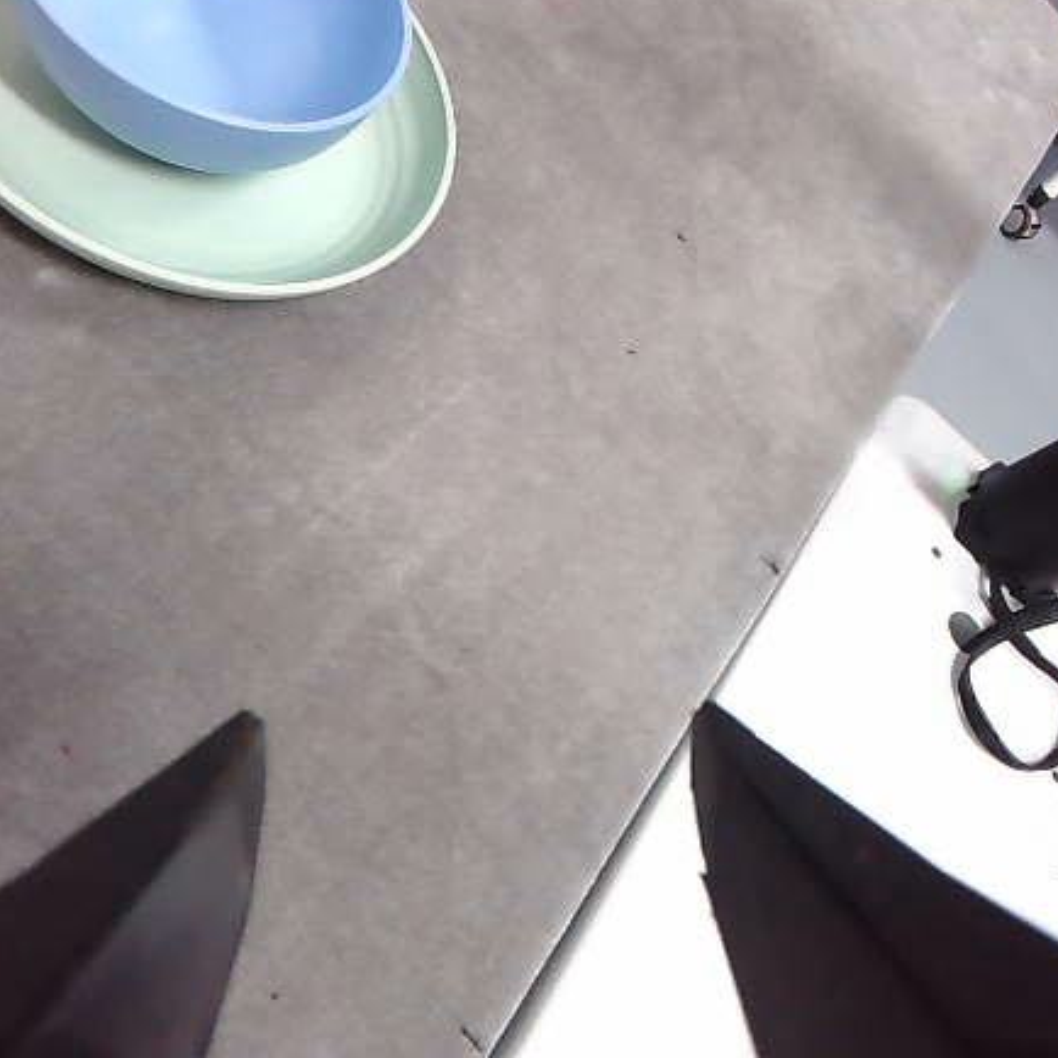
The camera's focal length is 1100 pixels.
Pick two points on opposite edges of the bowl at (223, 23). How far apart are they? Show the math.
True size ≈ 12.8 cm
Edges: (25, 30), (410, 30)
Size in pixels = 410 - 25 = 385 px
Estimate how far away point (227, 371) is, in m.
0.370
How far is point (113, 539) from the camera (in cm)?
32.7
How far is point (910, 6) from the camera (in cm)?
72.2
